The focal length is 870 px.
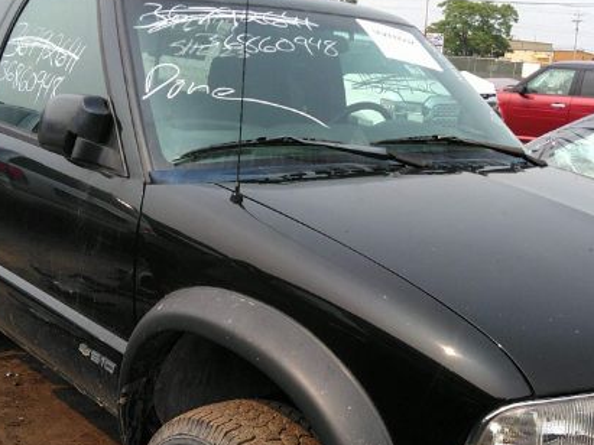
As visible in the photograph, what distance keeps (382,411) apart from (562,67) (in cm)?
1393

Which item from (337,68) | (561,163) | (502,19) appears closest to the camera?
(337,68)

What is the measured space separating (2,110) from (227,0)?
3.22 feet

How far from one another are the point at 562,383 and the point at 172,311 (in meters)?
1.00

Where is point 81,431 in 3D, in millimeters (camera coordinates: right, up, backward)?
(-962, -936, -3893)

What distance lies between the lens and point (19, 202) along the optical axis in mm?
3081

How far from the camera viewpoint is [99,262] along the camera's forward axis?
266 centimetres

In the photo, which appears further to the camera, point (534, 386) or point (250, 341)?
point (250, 341)

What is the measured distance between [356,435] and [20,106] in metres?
2.12

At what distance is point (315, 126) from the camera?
2799 mm

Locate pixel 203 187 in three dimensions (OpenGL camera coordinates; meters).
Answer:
(-0.26, 0.10, -2.41)

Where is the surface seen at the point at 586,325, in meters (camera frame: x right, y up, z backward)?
(0.61, -0.22, -1.79)

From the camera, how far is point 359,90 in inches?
120

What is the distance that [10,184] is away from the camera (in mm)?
3140

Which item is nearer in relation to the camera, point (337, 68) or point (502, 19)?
point (337, 68)

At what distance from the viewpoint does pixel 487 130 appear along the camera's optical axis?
3246 mm

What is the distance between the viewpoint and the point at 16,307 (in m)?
3.20

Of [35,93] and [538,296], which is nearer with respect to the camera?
[538,296]

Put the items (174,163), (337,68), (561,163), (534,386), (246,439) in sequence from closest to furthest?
1. (534,386)
2. (246,439)
3. (174,163)
4. (337,68)
5. (561,163)

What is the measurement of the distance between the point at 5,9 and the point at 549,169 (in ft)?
7.51

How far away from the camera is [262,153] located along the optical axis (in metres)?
2.62

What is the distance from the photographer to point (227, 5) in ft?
10.3

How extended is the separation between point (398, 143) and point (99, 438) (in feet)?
6.42
